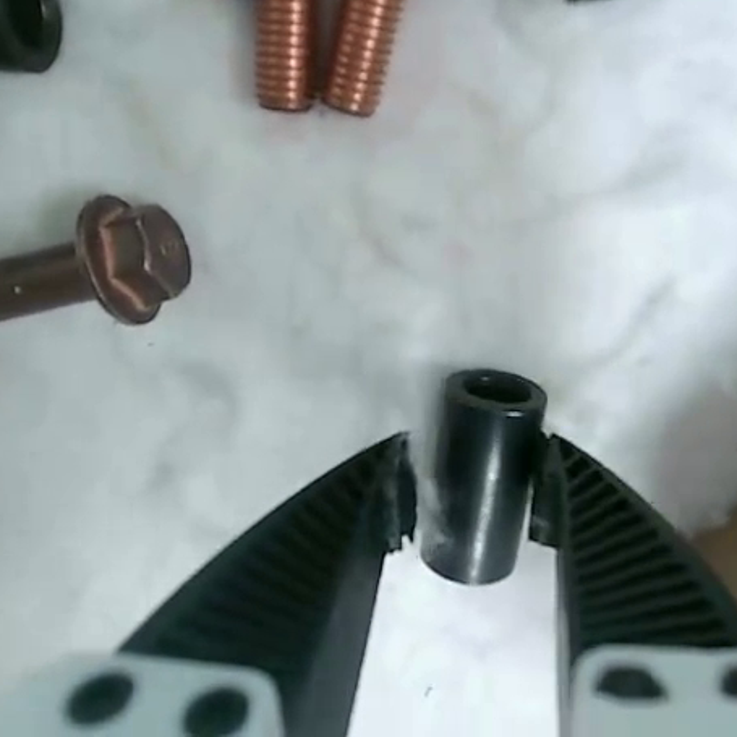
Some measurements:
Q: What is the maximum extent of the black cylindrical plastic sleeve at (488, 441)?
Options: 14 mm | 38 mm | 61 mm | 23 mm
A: 38 mm
